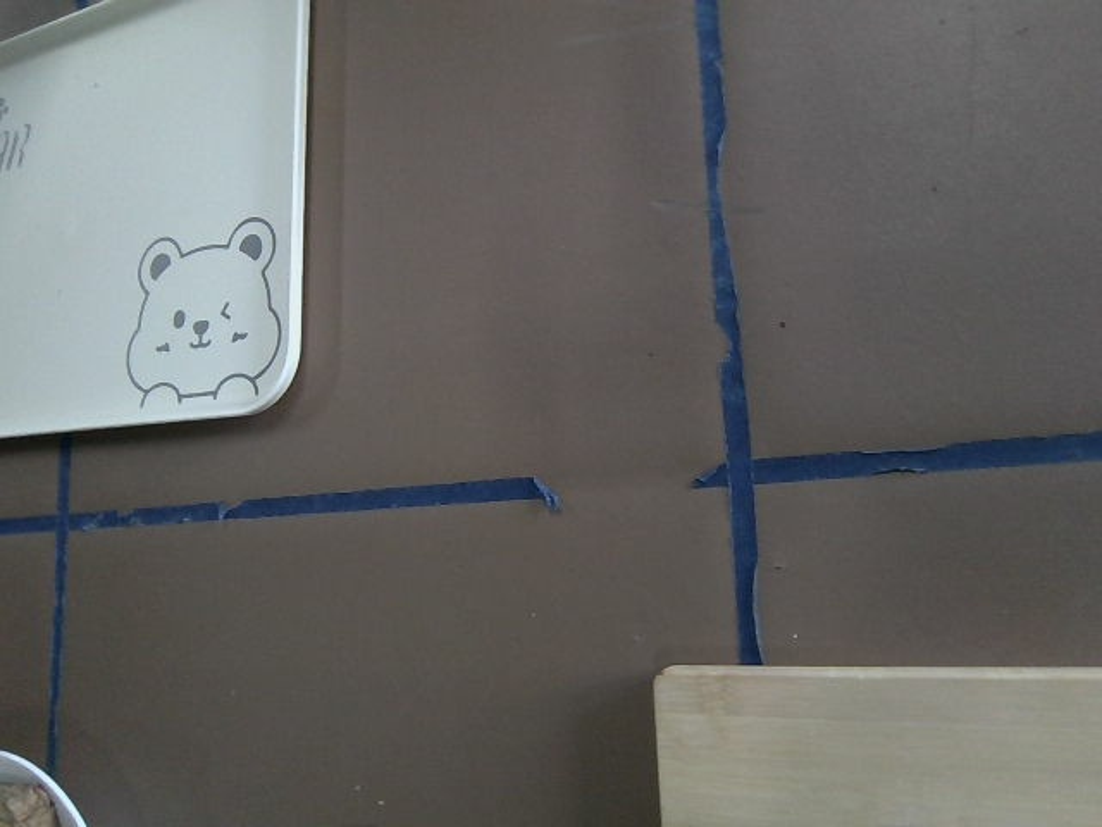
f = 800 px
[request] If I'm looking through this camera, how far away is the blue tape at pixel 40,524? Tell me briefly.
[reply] Roughly 47.8 centimeters.
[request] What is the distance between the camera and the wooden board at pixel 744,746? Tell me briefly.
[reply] Depth: 29.2 centimeters.
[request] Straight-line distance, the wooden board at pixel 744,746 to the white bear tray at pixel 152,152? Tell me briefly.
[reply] Straight line: 46.0 centimeters.
